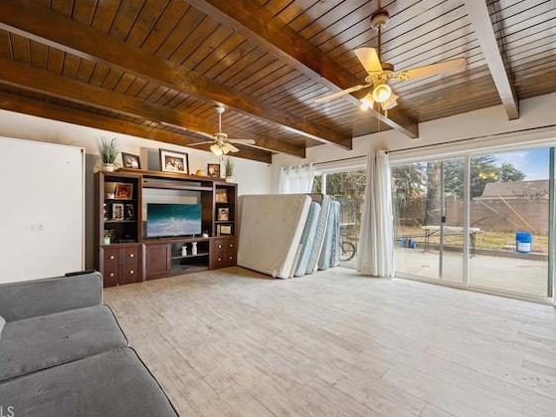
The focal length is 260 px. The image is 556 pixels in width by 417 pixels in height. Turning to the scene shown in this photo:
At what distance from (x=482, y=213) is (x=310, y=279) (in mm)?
2795

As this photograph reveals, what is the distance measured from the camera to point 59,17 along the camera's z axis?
1.97 m

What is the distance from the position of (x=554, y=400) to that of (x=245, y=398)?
197 centimetres

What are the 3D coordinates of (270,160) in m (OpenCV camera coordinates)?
(-0.22, -1.22, 6.71)

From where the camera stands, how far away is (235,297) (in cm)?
358

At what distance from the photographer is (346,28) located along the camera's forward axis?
85.0 inches

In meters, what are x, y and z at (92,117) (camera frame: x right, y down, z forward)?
(-2.94, -1.43, 4.04)

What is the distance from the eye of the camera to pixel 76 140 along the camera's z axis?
13.0ft

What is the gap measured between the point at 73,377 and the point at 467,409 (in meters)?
2.18

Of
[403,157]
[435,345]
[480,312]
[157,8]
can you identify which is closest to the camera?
[157,8]

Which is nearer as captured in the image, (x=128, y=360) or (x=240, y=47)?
(x=128, y=360)

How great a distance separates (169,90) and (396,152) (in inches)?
147

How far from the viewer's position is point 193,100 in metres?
3.51

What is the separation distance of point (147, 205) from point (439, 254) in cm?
500

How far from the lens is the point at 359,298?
3.59 meters

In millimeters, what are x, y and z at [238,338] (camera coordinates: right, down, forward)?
(-375, 1212, 2426)

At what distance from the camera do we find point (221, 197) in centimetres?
570

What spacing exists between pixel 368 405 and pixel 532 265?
360cm

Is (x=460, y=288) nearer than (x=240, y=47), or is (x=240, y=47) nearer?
(x=240, y=47)

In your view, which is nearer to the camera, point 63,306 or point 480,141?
point 63,306

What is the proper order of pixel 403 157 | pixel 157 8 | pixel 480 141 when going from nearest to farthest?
1. pixel 157 8
2. pixel 480 141
3. pixel 403 157

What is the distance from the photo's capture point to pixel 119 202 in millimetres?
4371

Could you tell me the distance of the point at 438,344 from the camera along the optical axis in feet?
7.84
